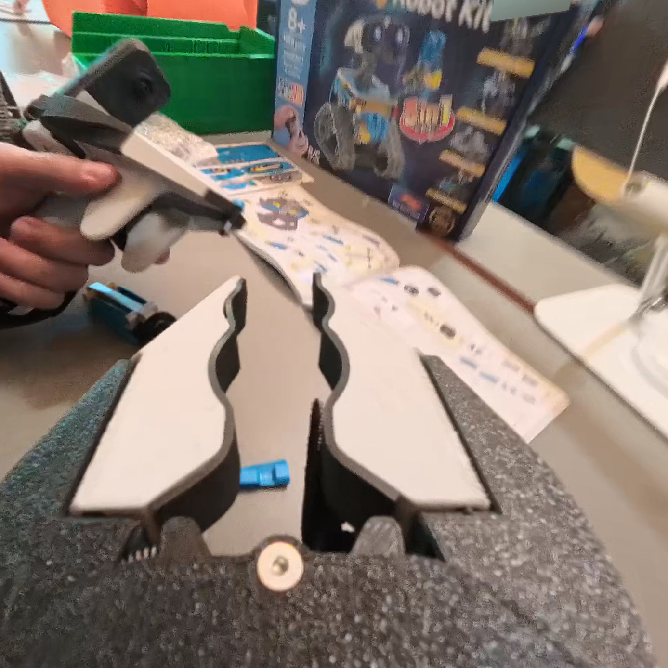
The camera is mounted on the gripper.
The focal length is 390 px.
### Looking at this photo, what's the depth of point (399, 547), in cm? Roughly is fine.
6 cm

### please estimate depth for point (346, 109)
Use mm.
467 mm

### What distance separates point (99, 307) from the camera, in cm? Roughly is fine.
26 cm

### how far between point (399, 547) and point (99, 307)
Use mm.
272 mm

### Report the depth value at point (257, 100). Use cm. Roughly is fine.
55 cm

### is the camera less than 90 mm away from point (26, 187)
No

